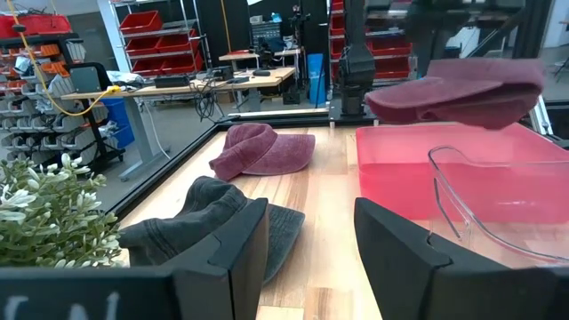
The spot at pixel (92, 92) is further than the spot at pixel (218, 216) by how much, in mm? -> Approximately 1780 millimetres
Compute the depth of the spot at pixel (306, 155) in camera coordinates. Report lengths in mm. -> Approximately 537 millimetres
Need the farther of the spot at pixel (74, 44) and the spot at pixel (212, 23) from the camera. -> The spot at pixel (212, 23)
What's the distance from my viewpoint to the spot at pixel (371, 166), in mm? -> Approximately 356 millimetres
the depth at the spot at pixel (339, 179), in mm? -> Approximately 488 millimetres
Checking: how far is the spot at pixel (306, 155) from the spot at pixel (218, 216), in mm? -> Approximately 253 millimetres
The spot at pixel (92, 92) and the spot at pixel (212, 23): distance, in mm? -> Approximately 1908 millimetres
